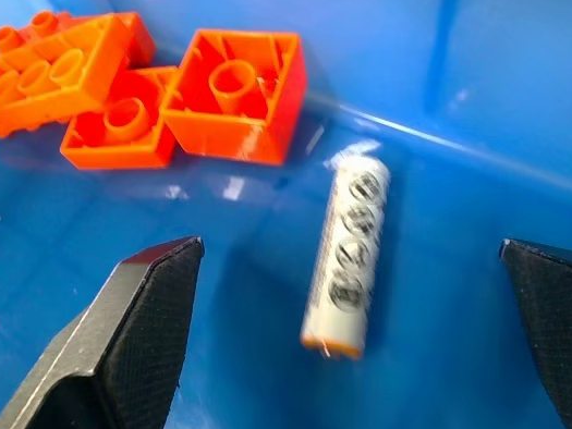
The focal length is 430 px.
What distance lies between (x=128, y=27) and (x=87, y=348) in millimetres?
117

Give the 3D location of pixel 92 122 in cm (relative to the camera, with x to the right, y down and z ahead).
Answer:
(-6.3, -3.0, 13.8)

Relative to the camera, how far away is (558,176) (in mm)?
105

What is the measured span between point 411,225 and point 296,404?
2.04 inches

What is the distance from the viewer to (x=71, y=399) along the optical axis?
0.057 metres

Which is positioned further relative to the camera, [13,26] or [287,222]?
[13,26]

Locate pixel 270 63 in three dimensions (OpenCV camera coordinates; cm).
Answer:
(-0.4, -4.4, 12.5)

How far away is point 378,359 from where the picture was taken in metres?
0.098

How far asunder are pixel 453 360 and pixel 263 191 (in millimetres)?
67

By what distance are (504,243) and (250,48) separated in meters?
0.085

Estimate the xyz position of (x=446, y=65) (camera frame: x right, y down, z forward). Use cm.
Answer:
(3.7, -3.4, 10.0)

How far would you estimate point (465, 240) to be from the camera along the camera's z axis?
0.348ft

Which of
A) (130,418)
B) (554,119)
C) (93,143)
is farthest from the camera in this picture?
(93,143)

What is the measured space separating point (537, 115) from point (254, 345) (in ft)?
0.278

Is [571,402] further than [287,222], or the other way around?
[287,222]

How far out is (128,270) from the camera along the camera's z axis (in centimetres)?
7.6

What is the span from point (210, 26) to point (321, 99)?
0.041 metres

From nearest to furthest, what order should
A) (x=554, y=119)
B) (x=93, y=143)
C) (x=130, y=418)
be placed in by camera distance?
(x=130, y=418) < (x=554, y=119) < (x=93, y=143)

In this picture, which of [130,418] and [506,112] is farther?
[506,112]

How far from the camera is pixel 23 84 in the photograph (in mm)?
143

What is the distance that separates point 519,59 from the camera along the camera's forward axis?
0.090 m

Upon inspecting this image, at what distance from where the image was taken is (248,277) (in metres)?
0.114

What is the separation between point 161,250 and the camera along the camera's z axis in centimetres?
8.7
